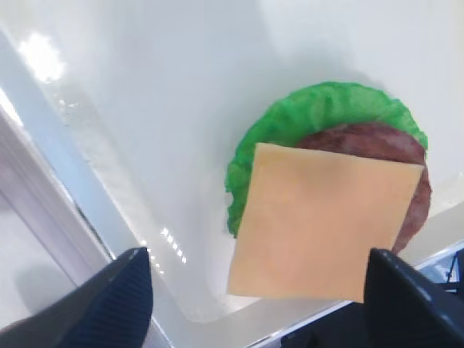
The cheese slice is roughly 7.7 centimeters across.
